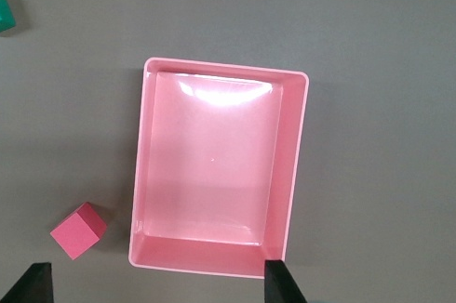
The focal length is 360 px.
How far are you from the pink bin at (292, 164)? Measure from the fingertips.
around 41.9 cm
